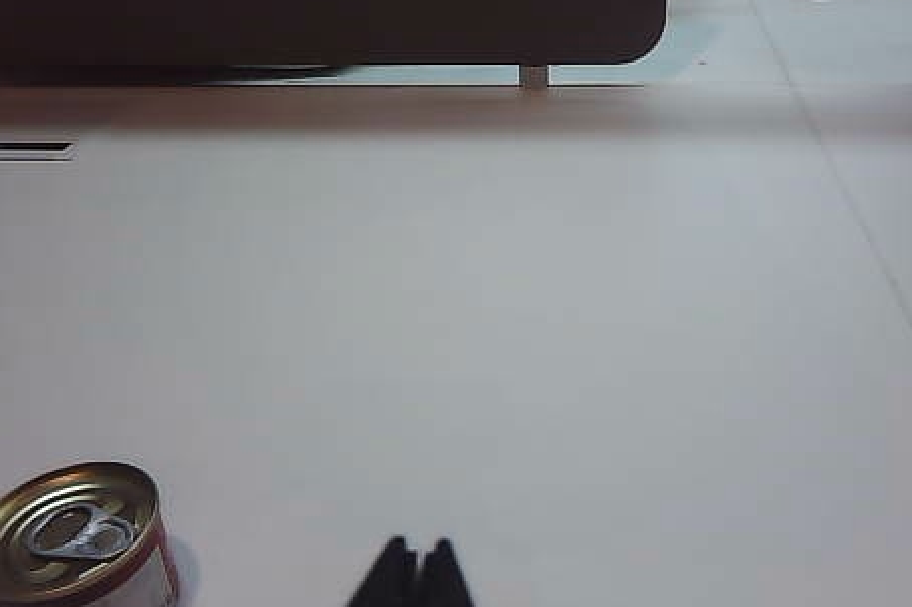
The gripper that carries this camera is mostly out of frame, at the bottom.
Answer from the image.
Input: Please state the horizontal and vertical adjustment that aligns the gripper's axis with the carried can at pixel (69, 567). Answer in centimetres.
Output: Left: 12.0 cm / down: 14.1 cm
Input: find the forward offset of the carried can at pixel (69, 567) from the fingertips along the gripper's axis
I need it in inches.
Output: 4.3 in
